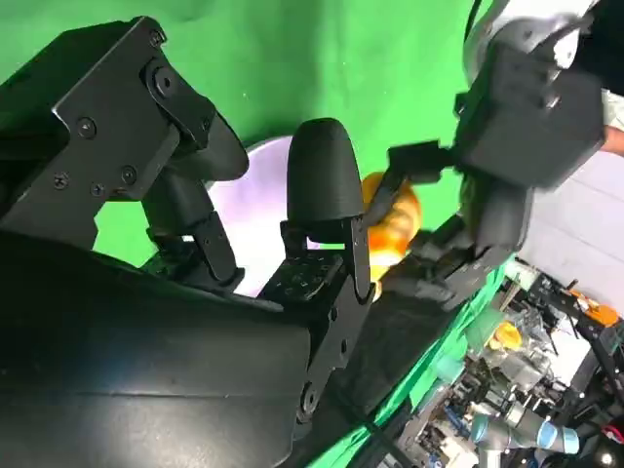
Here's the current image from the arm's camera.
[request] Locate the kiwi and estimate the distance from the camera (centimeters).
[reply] not in this picture
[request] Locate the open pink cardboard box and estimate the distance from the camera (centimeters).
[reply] can't see any open pink cardboard box
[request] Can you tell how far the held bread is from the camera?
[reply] approx. 26 centimetres
